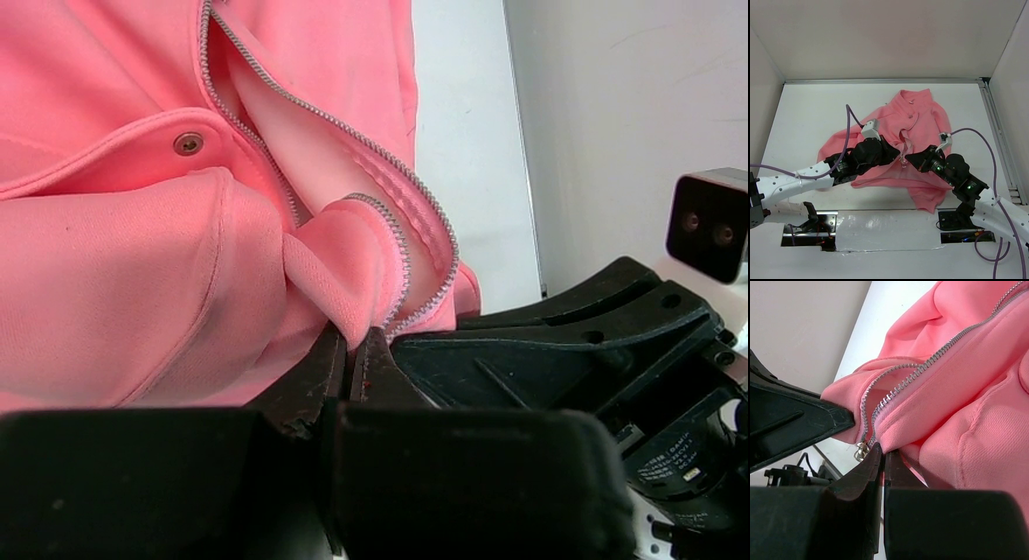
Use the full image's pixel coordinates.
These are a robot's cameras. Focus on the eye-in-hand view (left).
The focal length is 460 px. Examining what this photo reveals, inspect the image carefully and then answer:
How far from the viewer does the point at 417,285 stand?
0.555 ft

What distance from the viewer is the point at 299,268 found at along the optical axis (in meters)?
0.14

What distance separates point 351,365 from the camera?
120mm

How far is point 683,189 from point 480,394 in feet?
0.44

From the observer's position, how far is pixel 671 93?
536 millimetres

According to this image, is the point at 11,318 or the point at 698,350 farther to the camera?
the point at 698,350

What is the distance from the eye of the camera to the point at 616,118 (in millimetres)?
584

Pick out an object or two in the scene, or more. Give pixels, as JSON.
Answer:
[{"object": "zipper teeth", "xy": [316, 111]}]

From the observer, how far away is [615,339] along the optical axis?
173mm

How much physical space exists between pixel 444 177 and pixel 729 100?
325mm

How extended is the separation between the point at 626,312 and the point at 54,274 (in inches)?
8.11

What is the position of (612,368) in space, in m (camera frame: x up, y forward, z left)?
(-0.033, 0.180, -0.094)

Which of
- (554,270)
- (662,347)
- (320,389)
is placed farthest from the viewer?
(554,270)

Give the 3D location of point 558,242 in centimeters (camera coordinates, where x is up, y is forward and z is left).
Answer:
(6.0, 66.5, -26.9)

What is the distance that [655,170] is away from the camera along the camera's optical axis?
56.2cm

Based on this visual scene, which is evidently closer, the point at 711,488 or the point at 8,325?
the point at 8,325

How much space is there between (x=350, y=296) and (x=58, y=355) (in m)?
0.10

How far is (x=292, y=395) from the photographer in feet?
0.29
